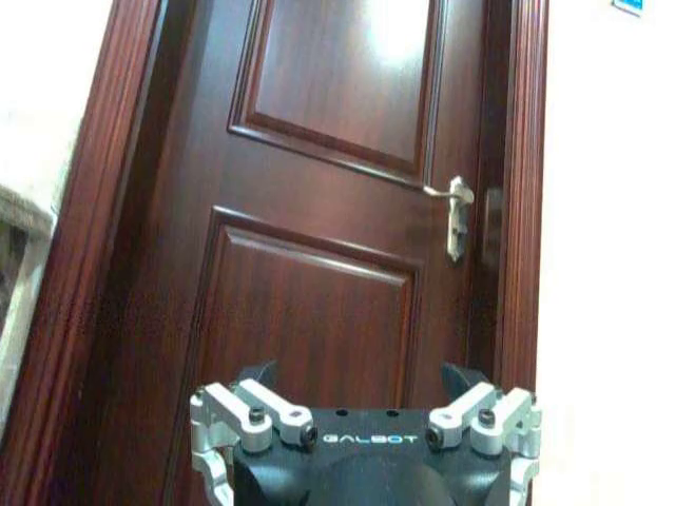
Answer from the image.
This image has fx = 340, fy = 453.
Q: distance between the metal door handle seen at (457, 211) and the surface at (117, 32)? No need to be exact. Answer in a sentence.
distance from the metal door handle seen at (457, 211) to the surface at (117, 32) is roughly 698 mm
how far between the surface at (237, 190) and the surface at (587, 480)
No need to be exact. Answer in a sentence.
Going straight from the surface at (237, 190) to the surface at (587, 480) covers 787 mm.
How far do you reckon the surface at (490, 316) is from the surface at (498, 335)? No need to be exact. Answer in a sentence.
distance from the surface at (490, 316) to the surface at (498, 335) is roughly 36 mm
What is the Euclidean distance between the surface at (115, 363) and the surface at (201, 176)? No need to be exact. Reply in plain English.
Straight-line distance, the surface at (115, 363) to the surface at (201, 176): 297 mm.
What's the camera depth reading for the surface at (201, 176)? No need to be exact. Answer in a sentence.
In this image, the depth of the surface at (201, 176) is roughly 686 mm.
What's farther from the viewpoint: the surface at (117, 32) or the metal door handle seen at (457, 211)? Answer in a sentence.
Measured from the camera, the farther of the surface at (117, 32) and the metal door handle seen at (457, 211) is the metal door handle seen at (457, 211).
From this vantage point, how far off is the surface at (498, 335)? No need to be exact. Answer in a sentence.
The distance between the lens and the surface at (498, 335) is 668 mm.
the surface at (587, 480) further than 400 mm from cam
yes
